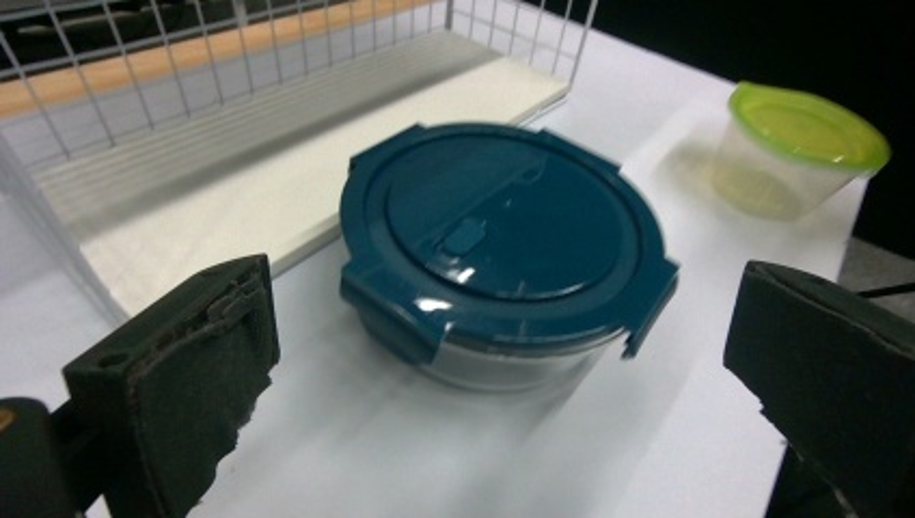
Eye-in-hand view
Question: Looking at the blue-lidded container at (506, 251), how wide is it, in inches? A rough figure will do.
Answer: ~5in

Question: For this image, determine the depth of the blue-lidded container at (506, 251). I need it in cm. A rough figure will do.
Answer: ~19cm

